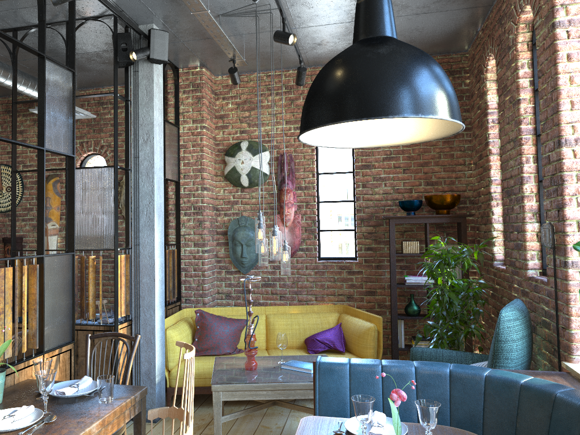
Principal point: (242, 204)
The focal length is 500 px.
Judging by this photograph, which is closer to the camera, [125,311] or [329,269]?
[125,311]

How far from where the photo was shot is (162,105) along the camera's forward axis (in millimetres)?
4367

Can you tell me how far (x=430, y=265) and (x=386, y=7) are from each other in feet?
9.12

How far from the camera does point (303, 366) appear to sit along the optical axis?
3715 mm

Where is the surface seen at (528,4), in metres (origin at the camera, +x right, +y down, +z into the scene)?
(1.83, -1.28, 3.20)

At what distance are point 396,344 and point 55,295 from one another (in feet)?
10.4

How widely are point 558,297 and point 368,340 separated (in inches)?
75.2

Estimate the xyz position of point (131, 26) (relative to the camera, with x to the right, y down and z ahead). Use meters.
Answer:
(-0.87, -1.39, 3.89)

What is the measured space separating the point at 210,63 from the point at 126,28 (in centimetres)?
118

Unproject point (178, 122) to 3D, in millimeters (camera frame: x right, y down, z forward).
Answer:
(-696, -882, 5372)

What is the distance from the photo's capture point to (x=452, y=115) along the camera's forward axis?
1.46 m

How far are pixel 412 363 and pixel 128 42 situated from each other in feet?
10.6

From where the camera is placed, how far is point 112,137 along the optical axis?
5.97 m

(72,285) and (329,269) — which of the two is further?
(329,269)

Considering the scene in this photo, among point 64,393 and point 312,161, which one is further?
point 312,161

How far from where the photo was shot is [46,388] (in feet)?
7.46

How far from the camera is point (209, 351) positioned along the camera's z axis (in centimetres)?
467

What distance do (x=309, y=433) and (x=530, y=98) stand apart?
8.86 feet

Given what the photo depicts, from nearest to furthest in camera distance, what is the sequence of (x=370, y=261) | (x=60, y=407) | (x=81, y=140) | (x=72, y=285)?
(x=60, y=407) → (x=72, y=285) → (x=370, y=261) → (x=81, y=140)

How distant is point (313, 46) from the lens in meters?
4.84

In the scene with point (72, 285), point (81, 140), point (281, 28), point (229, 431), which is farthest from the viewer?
point (81, 140)

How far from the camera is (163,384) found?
422 centimetres

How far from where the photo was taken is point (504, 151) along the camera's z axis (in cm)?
379
